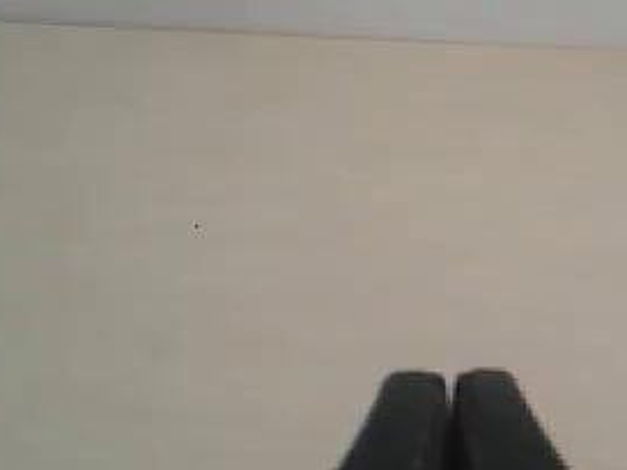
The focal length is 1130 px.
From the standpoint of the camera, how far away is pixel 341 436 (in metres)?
0.397

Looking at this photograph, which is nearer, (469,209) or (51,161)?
(469,209)

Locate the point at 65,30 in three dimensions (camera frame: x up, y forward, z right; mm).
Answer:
(122, 688, -146)

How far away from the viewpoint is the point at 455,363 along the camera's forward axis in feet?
1.393

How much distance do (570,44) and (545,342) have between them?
27.8cm

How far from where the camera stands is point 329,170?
21.44 inches

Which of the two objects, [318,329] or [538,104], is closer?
[318,329]

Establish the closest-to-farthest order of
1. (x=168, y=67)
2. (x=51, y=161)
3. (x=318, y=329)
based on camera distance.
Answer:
(x=318, y=329) < (x=51, y=161) < (x=168, y=67)

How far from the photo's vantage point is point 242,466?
0.389 meters

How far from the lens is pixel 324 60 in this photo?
64.9 centimetres

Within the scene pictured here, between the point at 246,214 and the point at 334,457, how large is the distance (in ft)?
0.513

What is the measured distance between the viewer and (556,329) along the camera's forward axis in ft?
1.441

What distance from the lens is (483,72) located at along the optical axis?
630 millimetres

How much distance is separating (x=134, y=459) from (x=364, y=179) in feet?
0.631

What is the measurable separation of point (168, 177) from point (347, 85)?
0.415 feet

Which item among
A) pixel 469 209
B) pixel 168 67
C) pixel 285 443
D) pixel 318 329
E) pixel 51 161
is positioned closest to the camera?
pixel 285 443

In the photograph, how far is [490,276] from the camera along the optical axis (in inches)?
18.49

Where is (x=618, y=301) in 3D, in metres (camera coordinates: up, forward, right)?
(-0.027, 0.451, 0.123)

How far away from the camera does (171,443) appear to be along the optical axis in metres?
0.401

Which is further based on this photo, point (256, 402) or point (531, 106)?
point (531, 106)

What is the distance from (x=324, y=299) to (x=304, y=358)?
0.037m

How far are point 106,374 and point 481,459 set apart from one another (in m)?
0.348

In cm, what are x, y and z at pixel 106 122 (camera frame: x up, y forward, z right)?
(5.8, 59.3, -10.5)
